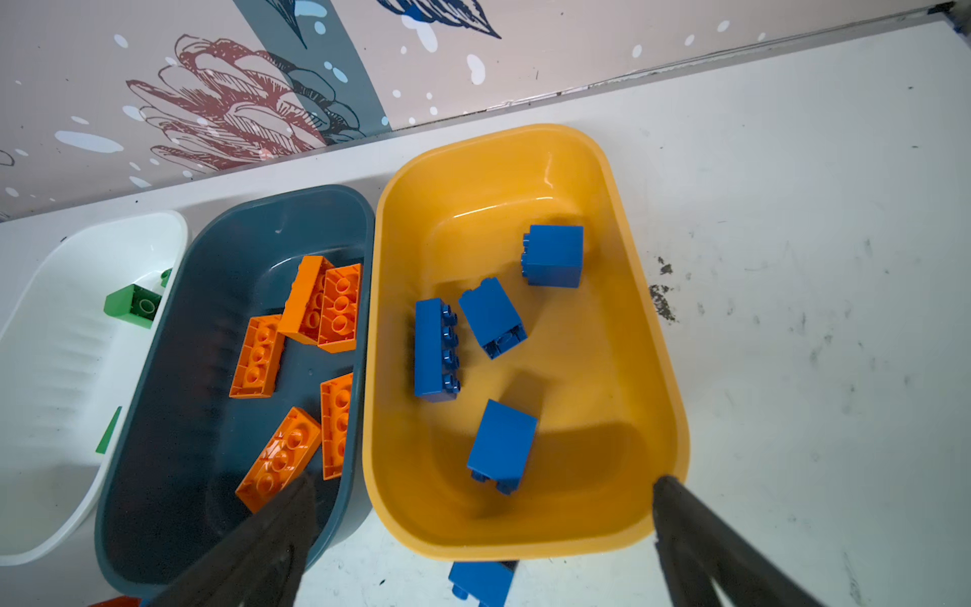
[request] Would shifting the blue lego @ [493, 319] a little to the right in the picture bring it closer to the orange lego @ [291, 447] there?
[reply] no
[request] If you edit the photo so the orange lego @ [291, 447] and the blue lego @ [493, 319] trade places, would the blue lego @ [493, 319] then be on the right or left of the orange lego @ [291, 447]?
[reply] left
